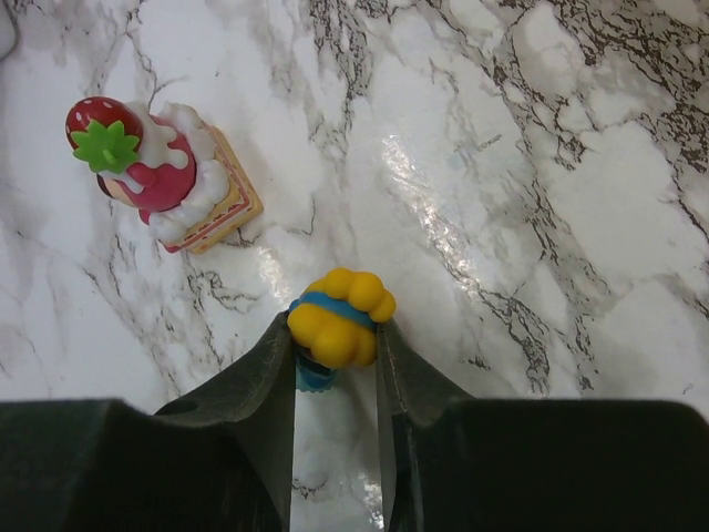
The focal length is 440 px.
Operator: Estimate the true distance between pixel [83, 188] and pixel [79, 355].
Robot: 8.1 centimetres
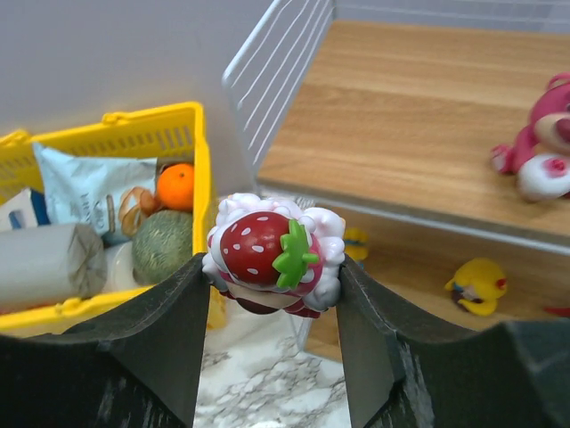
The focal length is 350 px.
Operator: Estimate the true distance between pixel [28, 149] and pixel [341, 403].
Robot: 62.8 centimetres
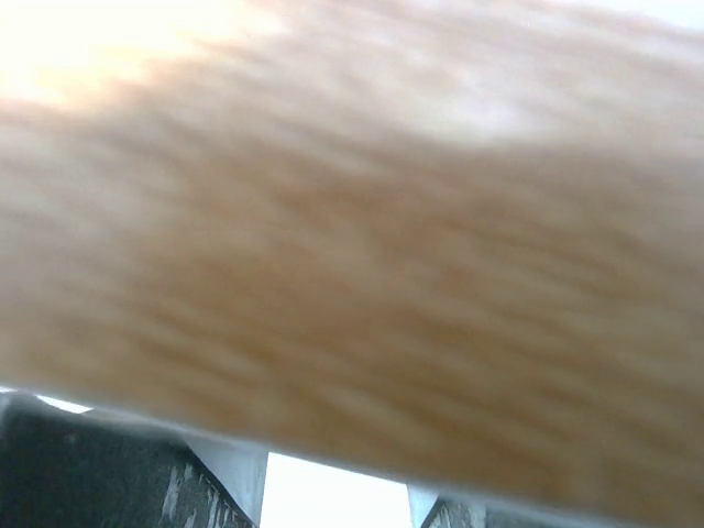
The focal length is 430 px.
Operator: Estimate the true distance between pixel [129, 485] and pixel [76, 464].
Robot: 1.1 centimetres
